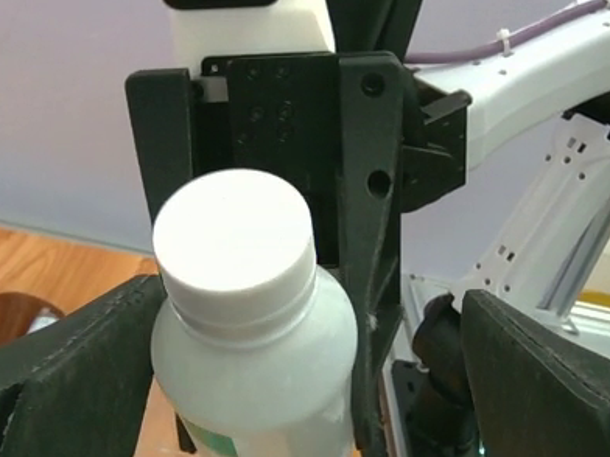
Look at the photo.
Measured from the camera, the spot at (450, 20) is 0.713 meters away.
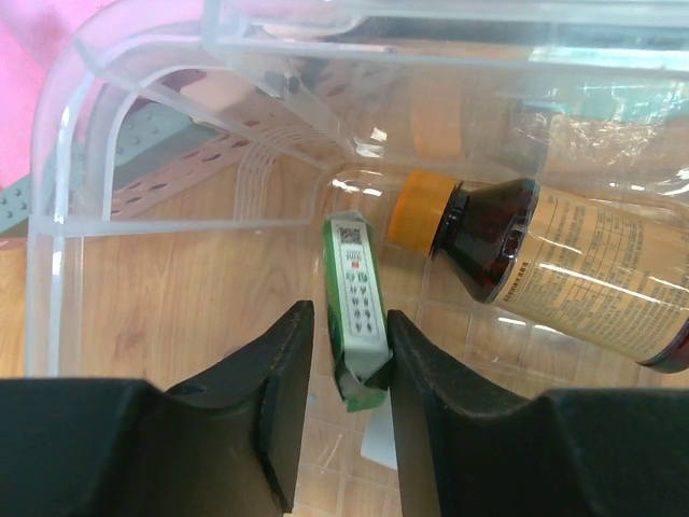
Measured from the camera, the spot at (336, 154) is 0.181 meters away.
